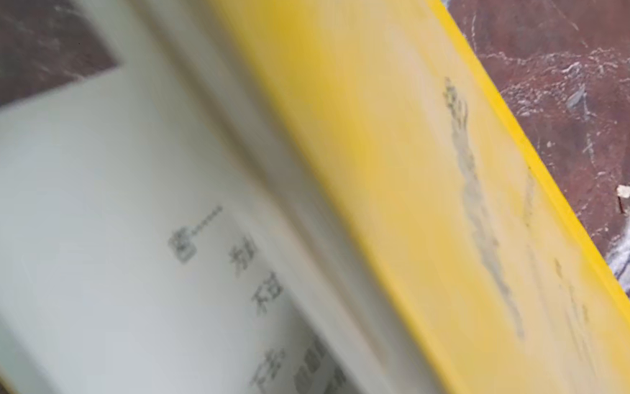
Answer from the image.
Assess if point (500, 0) is at a larger distance from the camera than point (72, 58). Write 1 for yes and 0 for no.

1

How far is point (488, 116) from where the picture was taken? I need it in millimeters.

158

i need the depth for point (558, 141)
I need it in millimeters.

174

distance from camera to point (527, 141)? I need it in millimeters.

168

depth of point (559, 86)
I need it in millimeters.

178

Let me know the depth of point (563, 90). I need it in millimeters.

179

If I drew a straight line from point (558, 141) to point (527, 141), how long would it be? I need it in millimeters.

16

How far is point (559, 86) from point (488, 116)? I need it in millimeters.

42

